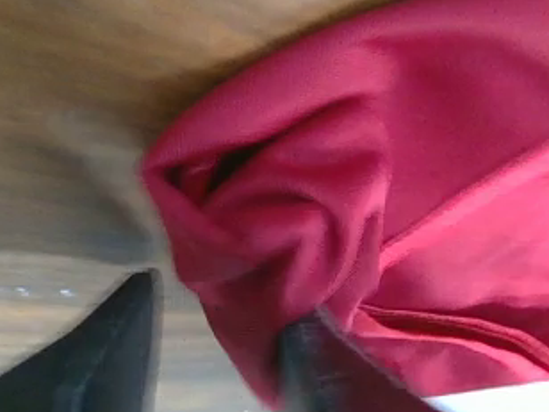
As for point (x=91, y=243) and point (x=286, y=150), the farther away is point (x=91, y=243).
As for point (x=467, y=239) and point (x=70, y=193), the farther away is point (x=467, y=239).
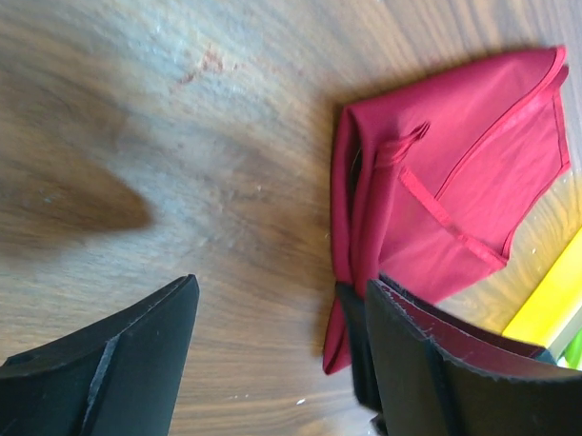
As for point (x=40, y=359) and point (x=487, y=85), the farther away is point (x=487, y=85).
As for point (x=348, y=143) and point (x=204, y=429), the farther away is point (x=204, y=429).
